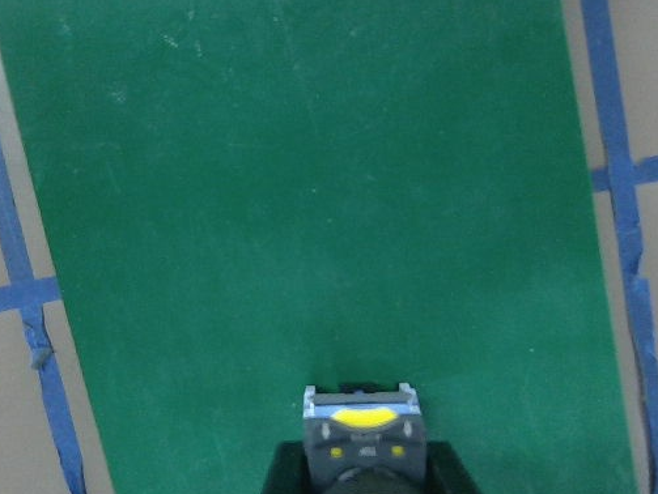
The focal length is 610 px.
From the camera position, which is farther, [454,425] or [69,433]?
[69,433]

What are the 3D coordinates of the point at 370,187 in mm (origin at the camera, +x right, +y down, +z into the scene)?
(12, -16, 169)

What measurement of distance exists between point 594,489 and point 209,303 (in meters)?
0.12

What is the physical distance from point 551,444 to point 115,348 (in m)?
0.13

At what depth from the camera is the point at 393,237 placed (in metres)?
0.17

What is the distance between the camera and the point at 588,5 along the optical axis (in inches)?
9.08

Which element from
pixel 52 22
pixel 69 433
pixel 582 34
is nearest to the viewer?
pixel 52 22

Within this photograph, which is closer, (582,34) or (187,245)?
(187,245)

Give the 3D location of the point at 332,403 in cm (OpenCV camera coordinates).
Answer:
(0.1, 4.0, 15.6)

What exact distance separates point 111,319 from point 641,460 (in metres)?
0.21

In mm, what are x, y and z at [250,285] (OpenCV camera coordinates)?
(-22, 11, 171)

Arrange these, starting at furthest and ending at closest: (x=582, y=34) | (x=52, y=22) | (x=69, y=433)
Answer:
(x=69, y=433), (x=582, y=34), (x=52, y=22)

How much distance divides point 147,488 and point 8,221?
12.9cm

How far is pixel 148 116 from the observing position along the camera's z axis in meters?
0.17

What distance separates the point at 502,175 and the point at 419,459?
78 mm

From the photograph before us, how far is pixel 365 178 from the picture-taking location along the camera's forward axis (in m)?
0.17

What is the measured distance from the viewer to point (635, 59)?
23.3cm

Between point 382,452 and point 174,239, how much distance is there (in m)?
0.08

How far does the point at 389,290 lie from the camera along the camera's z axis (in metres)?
0.17

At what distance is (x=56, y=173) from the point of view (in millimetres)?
167

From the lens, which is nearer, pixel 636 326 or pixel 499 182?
pixel 499 182

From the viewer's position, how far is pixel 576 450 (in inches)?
6.91

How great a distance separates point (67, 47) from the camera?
164 mm
